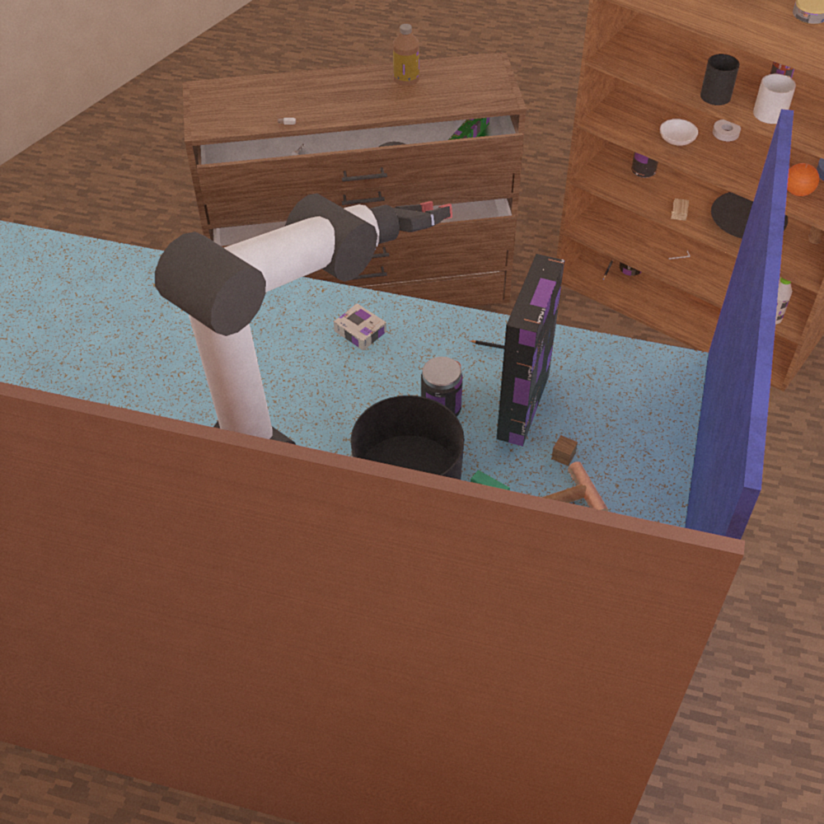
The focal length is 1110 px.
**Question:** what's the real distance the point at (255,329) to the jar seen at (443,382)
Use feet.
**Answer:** 1.5

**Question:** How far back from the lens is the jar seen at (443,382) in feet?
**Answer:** 6.7

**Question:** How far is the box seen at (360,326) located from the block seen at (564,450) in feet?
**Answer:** 1.6

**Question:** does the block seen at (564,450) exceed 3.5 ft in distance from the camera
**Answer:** yes

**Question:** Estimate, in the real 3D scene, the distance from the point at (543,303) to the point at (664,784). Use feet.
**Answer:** 4.1

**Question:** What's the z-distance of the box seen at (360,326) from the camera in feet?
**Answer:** 7.3

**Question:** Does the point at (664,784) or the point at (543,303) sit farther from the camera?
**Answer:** point at (664,784)

